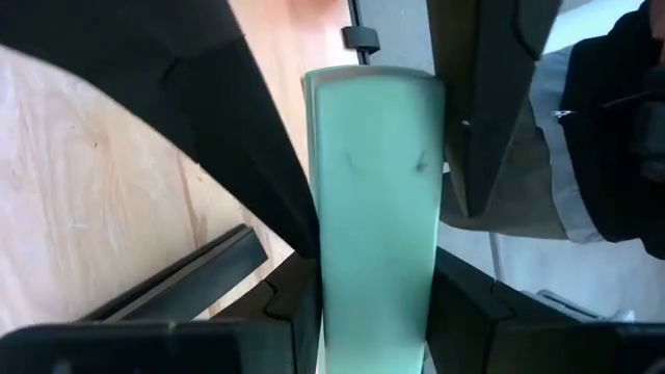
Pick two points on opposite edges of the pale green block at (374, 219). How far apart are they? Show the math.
Physical size ≈ 2.7 cm
Opposite edges: (319, 219), (437, 219)
Apparent size = 437 - 319 = 118 px
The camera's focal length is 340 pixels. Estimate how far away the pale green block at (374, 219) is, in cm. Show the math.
Depth = focal length × physical size / apparent size = 340 × 2.7 / 118 = 7.8 cm
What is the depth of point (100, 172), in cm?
25.7
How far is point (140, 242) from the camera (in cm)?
26.9
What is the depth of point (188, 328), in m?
0.036
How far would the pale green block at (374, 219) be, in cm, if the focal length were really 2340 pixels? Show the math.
Depth = focal length × physical size / apparent size = 2340 × 2.7 / 118 = 53.5 cm
